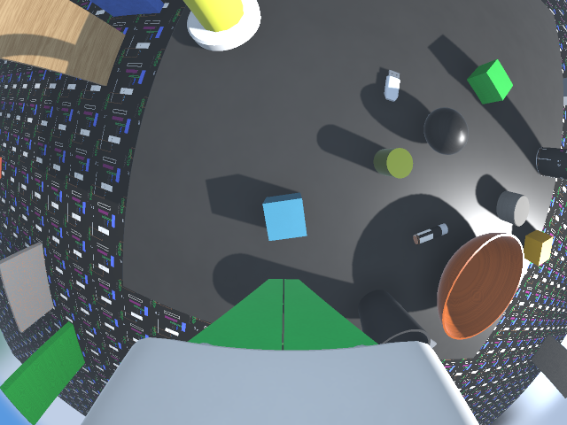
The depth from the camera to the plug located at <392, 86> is 23.2 cm.
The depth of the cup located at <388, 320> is 22.7 cm.
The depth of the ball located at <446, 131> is 20.2 cm.
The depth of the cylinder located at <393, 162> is 22.2 cm.
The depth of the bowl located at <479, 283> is 28.8 cm.
